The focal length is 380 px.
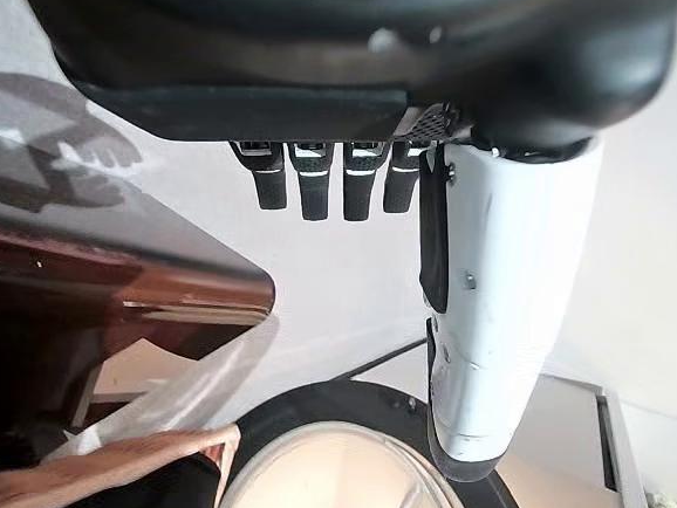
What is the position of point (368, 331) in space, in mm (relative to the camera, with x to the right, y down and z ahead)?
(93, 250, 1207)

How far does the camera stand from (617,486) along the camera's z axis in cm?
78.7

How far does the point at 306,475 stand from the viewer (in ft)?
1.65

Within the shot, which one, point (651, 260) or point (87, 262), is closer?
point (87, 262)

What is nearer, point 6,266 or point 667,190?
point 6,266

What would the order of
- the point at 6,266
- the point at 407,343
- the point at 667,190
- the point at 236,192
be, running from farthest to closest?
the point at 407,343 > the point at 667,190 > the point at 236,192 > the point at 6,266

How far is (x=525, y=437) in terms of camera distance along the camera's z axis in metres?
0.98

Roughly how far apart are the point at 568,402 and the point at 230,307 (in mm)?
1241

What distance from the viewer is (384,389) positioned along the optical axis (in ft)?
1.78

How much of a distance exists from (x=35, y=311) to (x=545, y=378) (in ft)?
4.81

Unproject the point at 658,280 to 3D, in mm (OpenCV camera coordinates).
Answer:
(918, 75, 1071)

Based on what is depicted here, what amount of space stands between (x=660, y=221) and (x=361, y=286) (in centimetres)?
85.1

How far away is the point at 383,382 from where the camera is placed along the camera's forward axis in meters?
1.22

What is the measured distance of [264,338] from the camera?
0.85 meters

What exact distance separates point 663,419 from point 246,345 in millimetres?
1278

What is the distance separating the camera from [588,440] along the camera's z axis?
38.21 inches

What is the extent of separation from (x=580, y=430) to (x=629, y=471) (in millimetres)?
207

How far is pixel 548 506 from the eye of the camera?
29.47 inches

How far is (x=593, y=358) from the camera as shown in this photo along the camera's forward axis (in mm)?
1242

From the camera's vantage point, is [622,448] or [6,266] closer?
[6,266]

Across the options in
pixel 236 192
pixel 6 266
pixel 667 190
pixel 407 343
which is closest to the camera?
pixel 6 266

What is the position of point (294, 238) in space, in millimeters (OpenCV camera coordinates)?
(-100, -35, 835)

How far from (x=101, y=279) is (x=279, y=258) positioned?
583 mm
